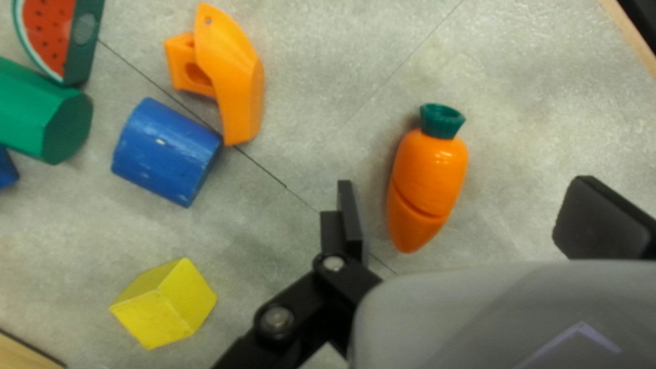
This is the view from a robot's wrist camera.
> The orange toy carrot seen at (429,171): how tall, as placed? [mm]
In this pose, the height of the orange toy carrot seen at (429,171) is 32 mm.
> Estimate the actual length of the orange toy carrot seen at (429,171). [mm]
Tip to tip, the orange toy carrot seen at (429,171) measures about 79 mm.
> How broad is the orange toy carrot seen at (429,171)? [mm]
The width across the orange toy carrot seen at (429,171) works out to 33 mm.
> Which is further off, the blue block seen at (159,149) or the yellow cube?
For the blue block seen at (159,149) versus the yellow cube, the deeper object is the yellow cube.
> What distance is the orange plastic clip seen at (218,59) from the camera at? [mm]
The orange plastic clip seen at (218,59) lies at roughly 152 mm from the camera.
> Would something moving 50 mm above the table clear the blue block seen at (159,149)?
yes
